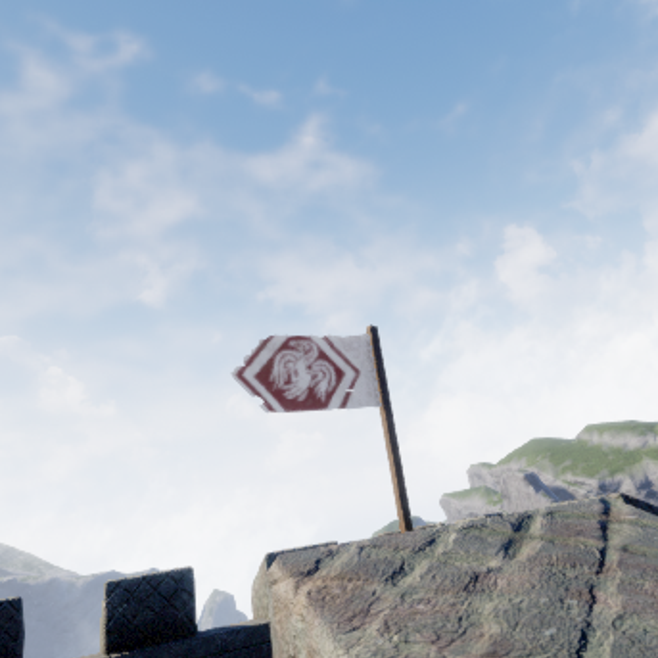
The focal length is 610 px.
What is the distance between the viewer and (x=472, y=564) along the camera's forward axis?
72.2 inches

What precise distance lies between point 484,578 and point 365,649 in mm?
466

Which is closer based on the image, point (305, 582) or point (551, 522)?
point (305, 582)

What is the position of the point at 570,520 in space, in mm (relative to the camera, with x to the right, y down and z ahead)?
(818, 635, 2153)

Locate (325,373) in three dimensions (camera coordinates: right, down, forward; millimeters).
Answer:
(-50, 789, 11846)

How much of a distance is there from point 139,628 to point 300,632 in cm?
984

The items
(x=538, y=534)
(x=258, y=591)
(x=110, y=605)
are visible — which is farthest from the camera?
(x=258, y=591)

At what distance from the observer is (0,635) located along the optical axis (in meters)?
9.63

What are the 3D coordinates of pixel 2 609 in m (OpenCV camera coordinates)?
(-4.71, 3.99, 9.73)

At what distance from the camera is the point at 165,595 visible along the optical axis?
10508 millimetres

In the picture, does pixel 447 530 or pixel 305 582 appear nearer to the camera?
pixel 305 582

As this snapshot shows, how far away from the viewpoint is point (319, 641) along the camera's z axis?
4.99 ft

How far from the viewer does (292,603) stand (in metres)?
1.70

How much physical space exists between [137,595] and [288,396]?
384 centimetres

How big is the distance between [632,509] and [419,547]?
0.86 metres

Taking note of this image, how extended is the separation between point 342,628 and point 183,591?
32.8 feet

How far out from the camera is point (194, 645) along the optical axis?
1018 centimetres

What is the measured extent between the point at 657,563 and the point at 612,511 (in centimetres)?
41

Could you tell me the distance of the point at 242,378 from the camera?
36.6 ft

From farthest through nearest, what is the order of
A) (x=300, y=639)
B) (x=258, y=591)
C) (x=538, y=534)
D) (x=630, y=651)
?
1. (x=258, y=591)
2. (x=538, y=534)
3. (x=300, y=639)
4. (x=630, y=651)

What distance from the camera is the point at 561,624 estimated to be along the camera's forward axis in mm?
1524

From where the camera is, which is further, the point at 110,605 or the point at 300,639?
the point at 110,605

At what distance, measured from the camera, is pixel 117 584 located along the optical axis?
33.9 ft
